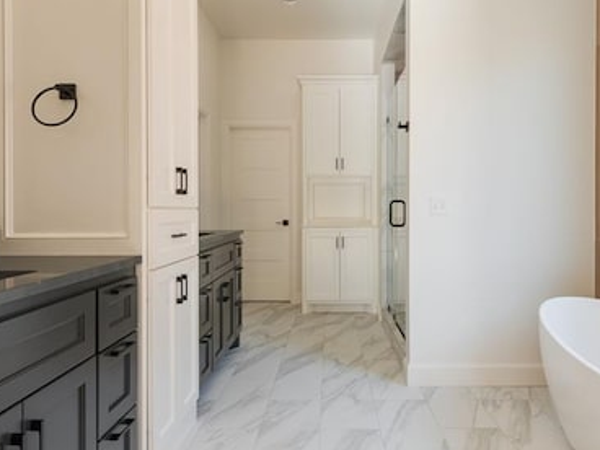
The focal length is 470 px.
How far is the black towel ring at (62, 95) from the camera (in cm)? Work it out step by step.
Edge pixels: (30, 105), (78, 105)
True size ~ 17.0 cm
Apparent size = 78 - 30 = 48 px
Distance from the camera = focal length * true size / apparent size = 470 * 17.0 / 48 = 166.5 cm
